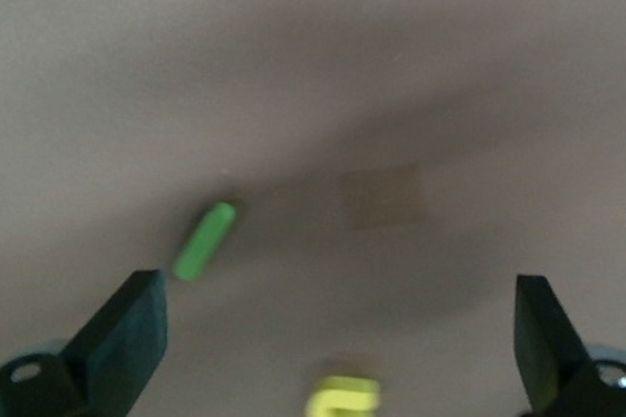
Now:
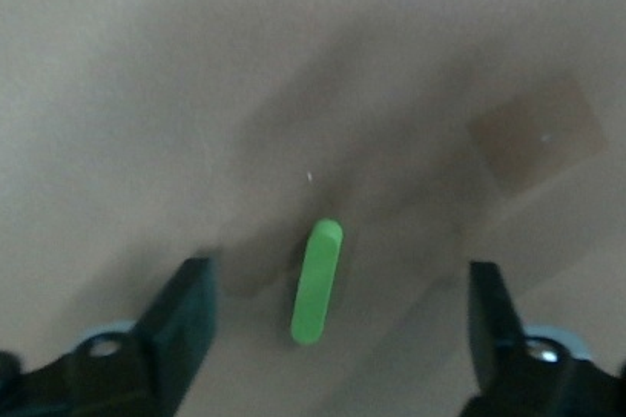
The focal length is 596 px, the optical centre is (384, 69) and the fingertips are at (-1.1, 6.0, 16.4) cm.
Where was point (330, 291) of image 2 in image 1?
[210, 250]
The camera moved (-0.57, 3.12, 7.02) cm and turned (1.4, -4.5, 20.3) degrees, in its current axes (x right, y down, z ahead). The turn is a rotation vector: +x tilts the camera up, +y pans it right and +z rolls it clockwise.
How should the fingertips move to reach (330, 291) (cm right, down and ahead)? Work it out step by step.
Same point in image 1: (210, 250)
Lens distortion: small
Corrected for the turn = (210, 250) rotated by (-1.4, 4.5, -20.3) degrees = (333, 304)
Disparity in y = 304 - 291 = 13 px
Pixels from centre = 304 - 69 = 235 px
Depth = (focal length × move down - pixels from centre × move ahead) / disparity = (596 × 3.12 - 235 × 7.02) / 13 = (1859.52 - 1649.7) / 13 = 209.82 / 13 = 16.1 cm
Right of the camera = (x - centre x) × depth / focal length = (330 - 384) × 16.1 / 596 = -1.5 cm
Down from the camera = (y - centre y) × depth / focal length = (291 - 69) × 16.1 / 596 = 6.0 cm
From the fingertips = (right, down, depth) - fingertips = (-1.5, 6.0, 16.1) - (-1.1, 6.0, 16.4) = (-0.4, 0.0, -0.3) cm
Between the fingers? yes
